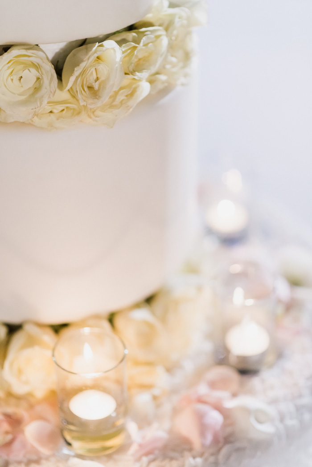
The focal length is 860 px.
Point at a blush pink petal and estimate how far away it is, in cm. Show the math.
Pixel: (199, 425)
Edge pixels: (175, 416), (221, 433)
Apparent span = √((221 − 175)² + (433 − 416)²) = 49 px
Real span ≈ 3.8 cm
Depth = focal length × real span ÷ apparent span = 860 × 3.8 ÷ 49 = 66.7 cm
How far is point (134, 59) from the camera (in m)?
0.622
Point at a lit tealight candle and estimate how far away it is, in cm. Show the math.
Pixel: (247, 345)
Edge pixels: (247, 370), (248, 317)
Apparent span = √((248 − 247)² + (370 − 317)²) = 53 px
Real span ≈ 4.6 cm
Depth = focal length × real span ÷ apparent span = 860 × 4.6 ÷ 53 = 74.6 cm
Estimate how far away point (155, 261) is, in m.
0.730
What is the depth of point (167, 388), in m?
0.716
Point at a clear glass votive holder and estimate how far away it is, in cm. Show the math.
Pixel: (91, 390)
Edge pixels: (87, 327), (95, 454)
Apparent span = √((95 − 87)² + (454 − 327)²) = 127 px
Real span ≈ 9.9 cm
Depth = focal length × real span ÷ apparent span = 860 × 9.9 ÷ 127 = 67.0 cm
